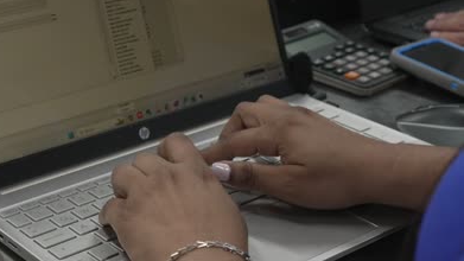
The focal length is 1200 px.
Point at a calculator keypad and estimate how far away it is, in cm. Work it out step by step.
Position in the image: (356, 64)
Opposite edges: (315, 59), (392, 68)
Apparent size = √((392 - 315)² + (68 - 59)²) = 78 px
Actual size ≈ 10.1 cm
Distance from the camera = focal length · actual size / apparent size = 1200 · 10.1 / 78 = 155.4 cm
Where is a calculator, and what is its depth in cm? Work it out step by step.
Position in the image: (342, 59)
Opposite edges: (284, 31), (394, 83)
Apparent size = √((394 - 284)² + (83 - 31)²) = 122 px
Actual size ≈ 15.9 cm
Distance from the camera = focal length · actual size / apparent size = 1200 · 15.9 / 122 = 156.4 cm
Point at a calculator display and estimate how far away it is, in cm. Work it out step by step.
Position in the image: (311, 43)
Opposite edges: (286, 49), (336, 38)
Apparent size = √((336 - 286)² + (49 - 38)²) = 51 px
Actual size ≈ 6.9 cm
Distance from the camera = focal length · actual size / apparent size = 1200 · 6.9 / 51 = 162.4 cm
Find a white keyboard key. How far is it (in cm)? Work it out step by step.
Position in the image: (55, 237)
Opposite edges: (36, 242), (74, 234)
Apparent size = √((74 - 36)² + (242 - 234)²) = 39 px
Actual size ≈ 3.8 cm
Distance from the camera = focal length · actual size / apparent size = 1200 · 3.8 / 39 = 116.9 cm
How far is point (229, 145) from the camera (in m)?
1.24
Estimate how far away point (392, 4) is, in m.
1.68
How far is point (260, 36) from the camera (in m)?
1.42
